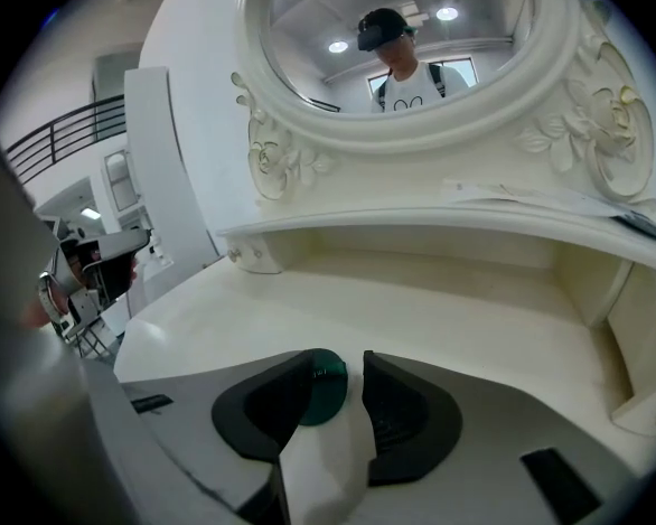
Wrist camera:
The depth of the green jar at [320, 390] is 10.2 cm.
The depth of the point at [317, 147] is 22.9 cm.
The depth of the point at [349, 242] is 27.2 cm.
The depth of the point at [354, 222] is 13.4 cm.
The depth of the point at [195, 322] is 20.6 cm.
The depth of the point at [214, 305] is 23.7 cm.
